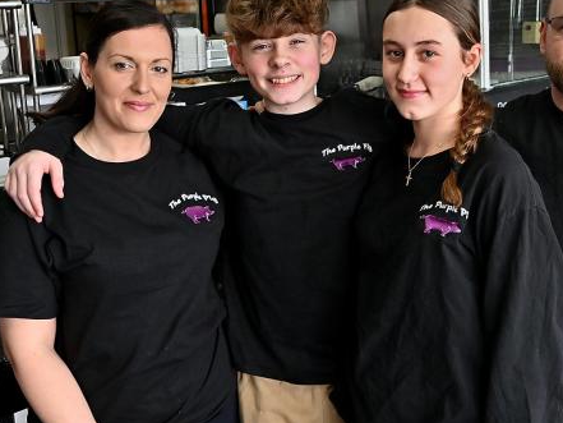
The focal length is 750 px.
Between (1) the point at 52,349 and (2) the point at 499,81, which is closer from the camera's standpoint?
(1) the point at 52,349

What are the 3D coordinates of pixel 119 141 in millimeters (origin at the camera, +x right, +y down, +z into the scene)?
(-308, -141, 1484)

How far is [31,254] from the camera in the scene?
4.51 ft

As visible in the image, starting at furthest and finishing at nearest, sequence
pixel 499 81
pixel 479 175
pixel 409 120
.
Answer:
1. pixel 499 81
2. pixel 409 120
3. pixel 479 175

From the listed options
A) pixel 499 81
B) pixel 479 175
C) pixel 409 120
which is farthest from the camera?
pixel 499 81

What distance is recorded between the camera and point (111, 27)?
1424mm

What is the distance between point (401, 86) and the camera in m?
1.34

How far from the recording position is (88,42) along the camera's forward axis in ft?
4.86

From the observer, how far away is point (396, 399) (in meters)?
1.40

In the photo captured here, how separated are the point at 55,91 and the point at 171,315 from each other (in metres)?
2.41

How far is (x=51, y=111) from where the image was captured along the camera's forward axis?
165 cm

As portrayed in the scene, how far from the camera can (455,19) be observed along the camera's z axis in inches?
52.4

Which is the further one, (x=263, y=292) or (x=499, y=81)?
(x=499, y=81)

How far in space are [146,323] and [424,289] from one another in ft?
1.70

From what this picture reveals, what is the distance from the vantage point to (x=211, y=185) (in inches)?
61.5

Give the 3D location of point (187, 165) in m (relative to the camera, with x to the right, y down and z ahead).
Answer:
(-0.18, -0.10, 1.53)

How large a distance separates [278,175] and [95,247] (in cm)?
38

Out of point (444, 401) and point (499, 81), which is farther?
point (499, 81)

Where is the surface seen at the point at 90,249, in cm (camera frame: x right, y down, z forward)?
(-34, 6, 140)

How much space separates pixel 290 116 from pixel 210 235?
29 cm

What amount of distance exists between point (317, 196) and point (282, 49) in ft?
1.00

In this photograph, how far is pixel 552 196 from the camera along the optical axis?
5.01ft

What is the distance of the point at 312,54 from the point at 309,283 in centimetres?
47
